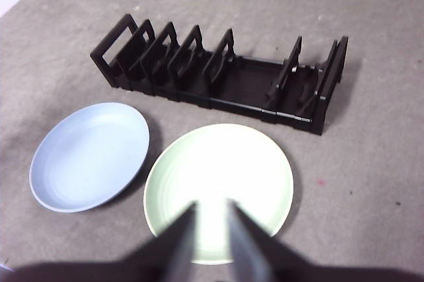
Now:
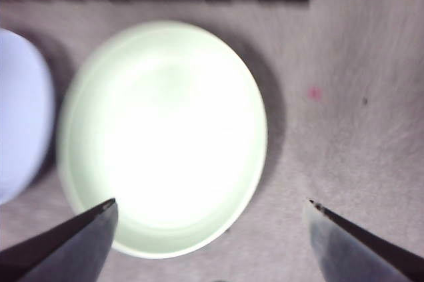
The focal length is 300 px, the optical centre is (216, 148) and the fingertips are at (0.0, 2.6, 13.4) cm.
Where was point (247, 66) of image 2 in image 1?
[286, 157]
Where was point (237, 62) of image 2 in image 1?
[278, 155]
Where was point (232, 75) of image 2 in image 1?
[273, 162]
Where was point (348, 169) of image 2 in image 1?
[339, 230]
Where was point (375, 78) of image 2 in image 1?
[357, 181]
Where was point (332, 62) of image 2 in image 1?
[332, 168]
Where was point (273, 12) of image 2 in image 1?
[300, 136]
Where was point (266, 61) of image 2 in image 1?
[294, 160]
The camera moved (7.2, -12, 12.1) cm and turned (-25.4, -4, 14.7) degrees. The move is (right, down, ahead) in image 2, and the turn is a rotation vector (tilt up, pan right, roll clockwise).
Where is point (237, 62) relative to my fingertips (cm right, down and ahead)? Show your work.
Same point in image 1: (278, 155)
Lens distortion: small
Corrected for the turn = (278, 155) rotated by (25.4, 4, -14.7) degrees = (289, -8)
Parallax in y = -8 - 62 = -70 px
Pixels from centre = -8 - 148 = -156 px
Depth = (focal length · move down - pixels from centre · move ahead) / parallax = (300 · (-12) - (-156) · 12.1) / (-70) = (-3600 - (-1887.6)) / (-70) = -1712.4 / (-70) = 24.5 cm
Right of the camera = (x - centre x) · depth / focal length = (237 - 216) · 24.5 / 300 = 1.7 cm
Down from the camera = (y - centre y) · depth / focal length = (62 - 148) · 24.5 / 300 = -7.0 cm
Offset = (right, down, depth) - fingertips = (1.7, -7.0, 24.5) - (0.0, 2.6, 13.4) = (1.7, -9.6, 11.1) cm
Between the fingers? no
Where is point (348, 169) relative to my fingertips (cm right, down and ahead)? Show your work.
Same point in image 1: (339, 230)
Lens distortion: small
Corrected for the turn = (339, 230) rotated by (25.4, 4, -14.7) degrees = (365, 58)
Parallax in y = 58 - 169 = -111 px
Pixels from centre = 58 - 148 = -90 px
Depth = (focal length · move down - pixels from centre · move ahead) / parallax = (300 · (-12) - (-90) · 12.1) / (-111) = (-3600 - (-1089)) / (-111) = -2511 / (-111) = 22.6 cm
Right of the camera = (x - centre x) · depth / focal length = (348 - 216) · 22.6 / 300 = 9.9 cm
Down from the camera = (y - centre y) · depth / focal length = (169 - 148) · 22.6 / 300 = 1.6 cm
Offset = (right, down, depth) - fingertips = (9.9, 1.6, 22.6) - (0.0, 2.6, 13.4) = (9.9, -1.0, 9.2) cm
Between the fingers? no
